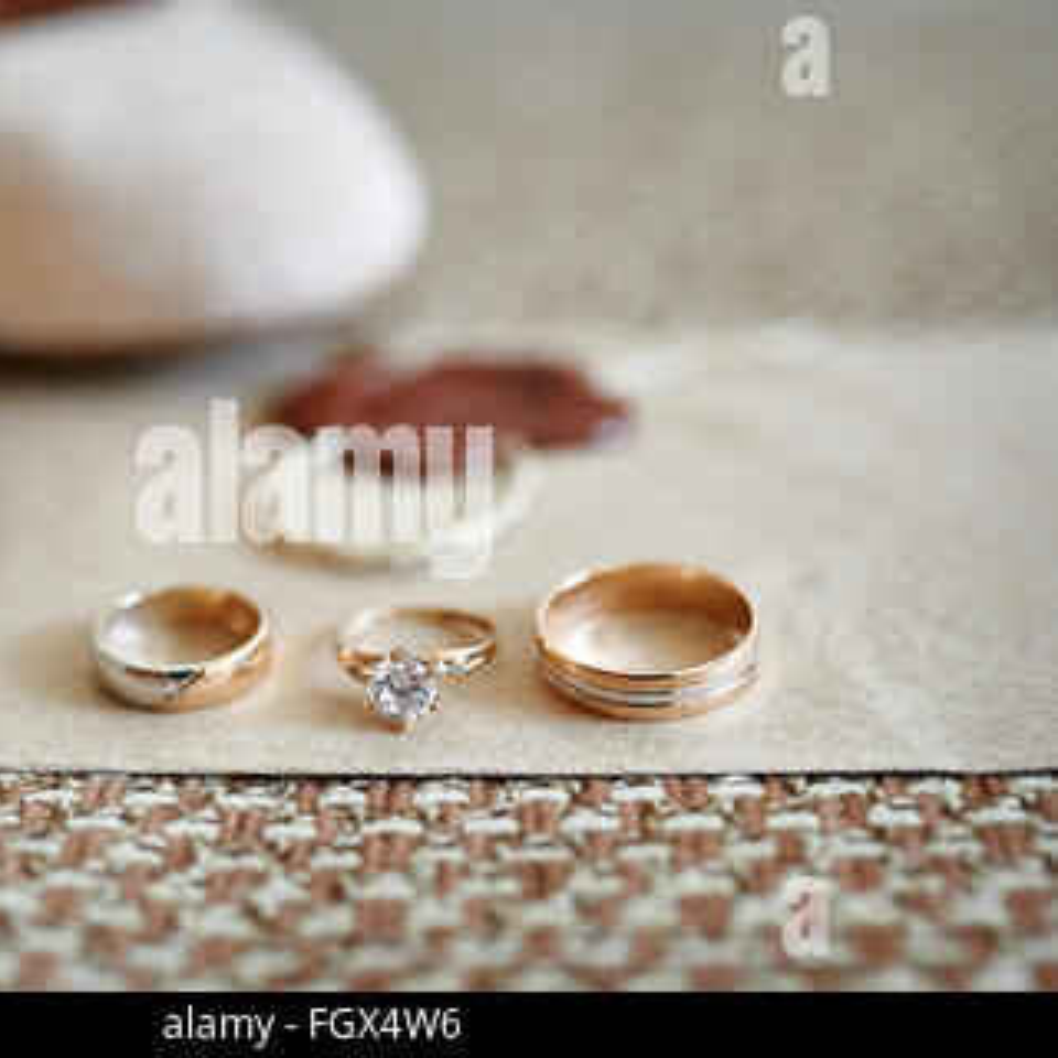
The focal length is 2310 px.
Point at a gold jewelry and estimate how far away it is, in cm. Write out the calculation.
Location: (646, 643)
Opposite edges: (537, 639), (755, 646)
Size in the image = √((755 - 537)² + (646 - 639)²) = 218 px
True size ≈ 2.4 cm
Distance from the camera = focal length × true size / size in the image = 2310 × 2.4 / 218 = 25.4 cm
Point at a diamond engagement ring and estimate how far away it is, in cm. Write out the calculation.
Location: (411, 669)
Opposite edges: (345, 672), (494, 636)
Size in the image = √((494 - 345)² + (672 - 636)²) = 153 px
True size ≈ 1.6 cm
Distance from the camera = focal length × true size / size in the image = 2310 × 1.6 / 153 = 24.2 cm
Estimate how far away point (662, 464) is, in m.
0.299
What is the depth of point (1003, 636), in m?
0.253
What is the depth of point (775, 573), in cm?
26.9
